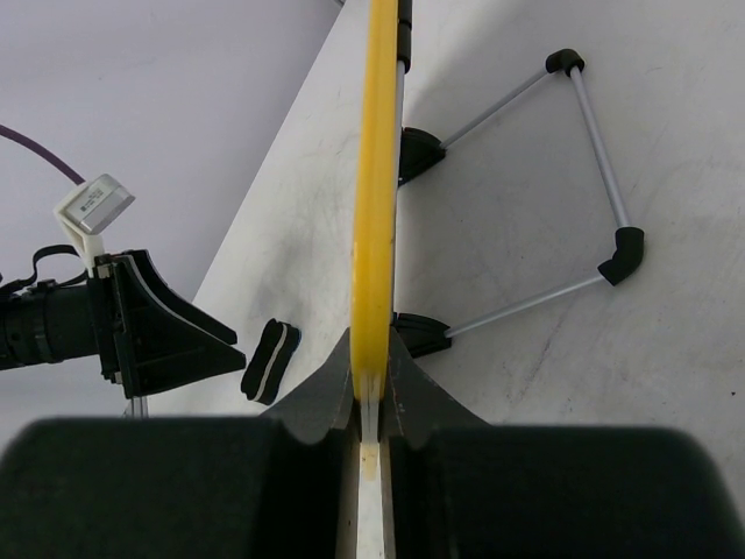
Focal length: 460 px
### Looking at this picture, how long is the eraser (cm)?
7.1 cm

